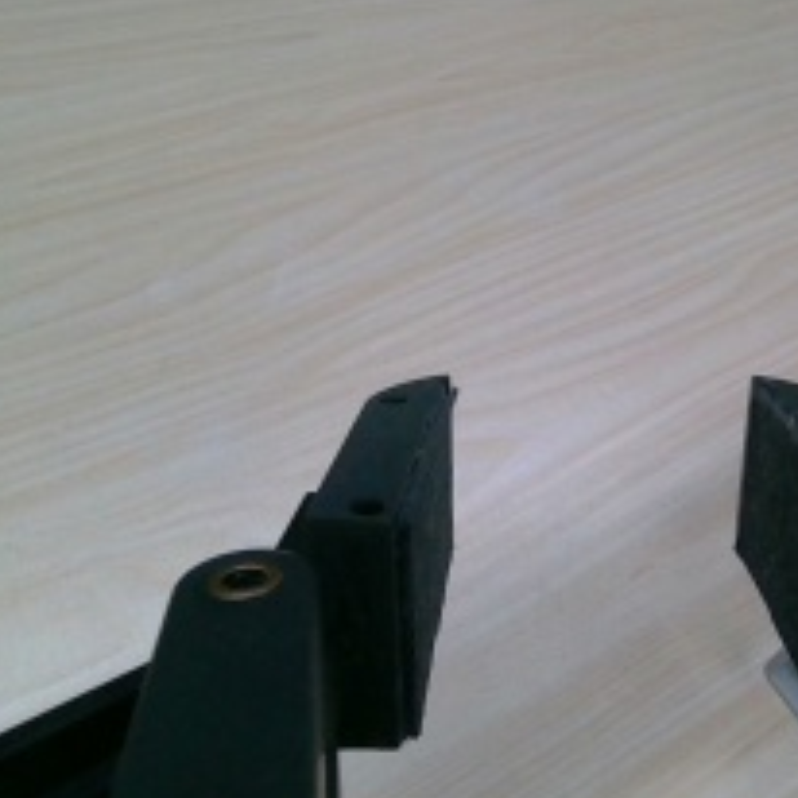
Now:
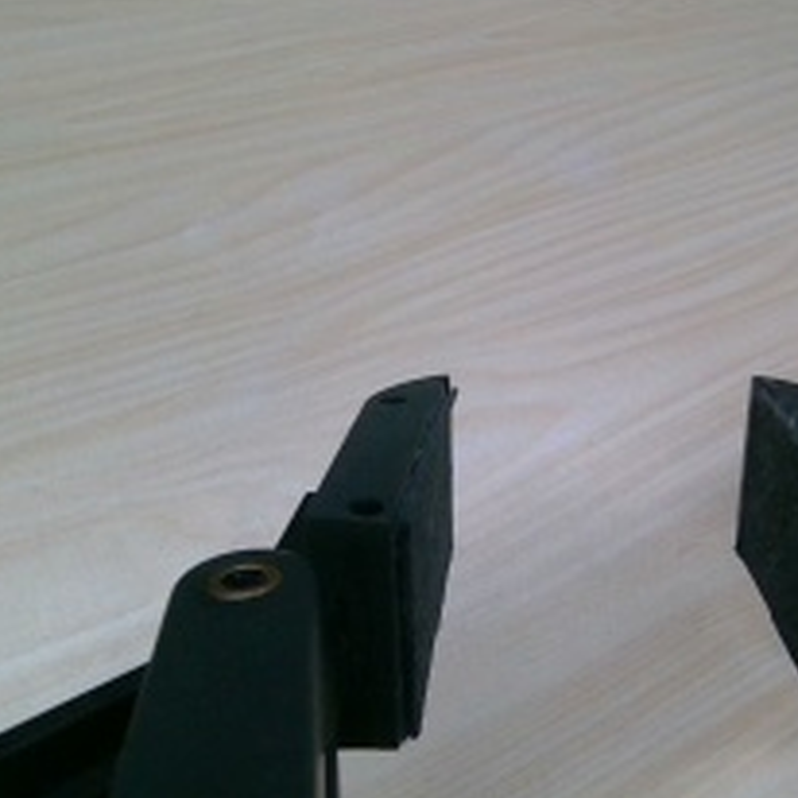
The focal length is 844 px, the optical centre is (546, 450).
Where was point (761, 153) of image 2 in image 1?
[710, 177]
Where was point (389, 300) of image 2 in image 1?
[347, 344]
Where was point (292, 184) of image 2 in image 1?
[252, 235]
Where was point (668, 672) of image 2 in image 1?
[623, 693]
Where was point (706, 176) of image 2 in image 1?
[657, 204]
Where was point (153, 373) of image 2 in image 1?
[120, 428]
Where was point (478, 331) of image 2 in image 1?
[434, 369]
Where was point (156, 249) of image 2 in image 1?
[122, 307]
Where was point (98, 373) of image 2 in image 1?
[68, 431]
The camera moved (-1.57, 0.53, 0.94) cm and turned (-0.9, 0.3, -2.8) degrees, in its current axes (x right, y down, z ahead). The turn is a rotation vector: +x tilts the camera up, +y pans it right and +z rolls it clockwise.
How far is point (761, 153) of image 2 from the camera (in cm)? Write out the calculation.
Match in image 1: (710, 177)
Lens distortion: small
With the camera's turn undone = (710, 177) rotated by (0.9, -0.3, 2.8) degrees = (720, 171)
Disparity in x = 720 − 761 = -41 px
Pixels from centre = 720 − 546 = 174 px
Depth = (focal length × move right − pixels from centre × move ahead) / disparity = (844 × (-1.57) − 174 × 0.94) / (-41) = (-1325.08 − 163.56) / (-41) = -1488.64 / (-41) = 36.3 cm
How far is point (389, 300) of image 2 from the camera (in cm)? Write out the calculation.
Match in image 1: (347, 344)
Lens distortion: small
With the camera's turn undone = (347, 344) rotated by (0.9, -0.3, 2.8) degrees = (348, 321)
Disparity in x = 348 − 389 = -41 px
Pixels from centre = 348 − 546 = -198 px
Depth = (focal length × move right − pixels from centre × move ahead) / disparity = (844 × (-1.57) − (-198) × 0.94) / (-41) = (-1325.08 − (-186.12)) / (-41) = -1138.96 / (-41) = 27.8 cm
